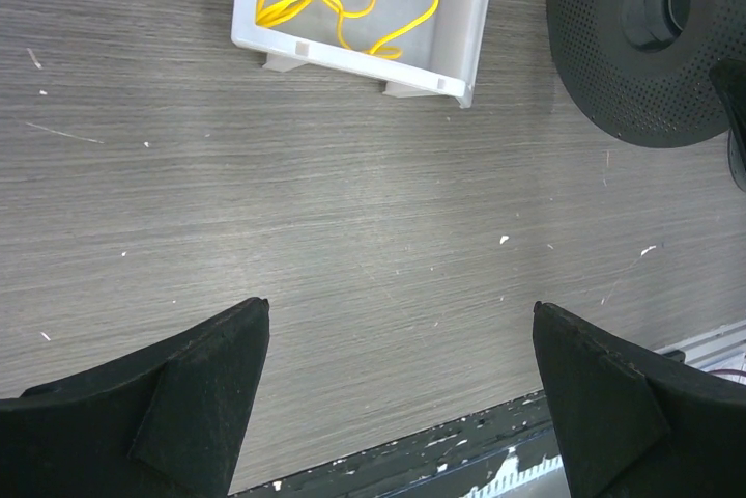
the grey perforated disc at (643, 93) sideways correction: 18 cm to the right
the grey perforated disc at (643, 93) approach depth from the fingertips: 23 cm
